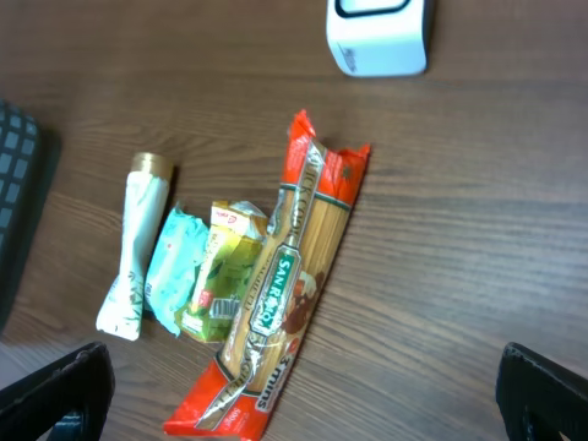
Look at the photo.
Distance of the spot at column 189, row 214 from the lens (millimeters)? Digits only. 476
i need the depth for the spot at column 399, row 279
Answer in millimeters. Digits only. 346
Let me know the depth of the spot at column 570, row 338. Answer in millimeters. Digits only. 280
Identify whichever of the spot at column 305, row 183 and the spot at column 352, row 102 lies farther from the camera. spot at column 352, row 102
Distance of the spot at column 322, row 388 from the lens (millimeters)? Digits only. 355
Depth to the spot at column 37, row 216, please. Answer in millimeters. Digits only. 615
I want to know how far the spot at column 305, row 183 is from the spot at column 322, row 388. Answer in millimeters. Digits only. 184
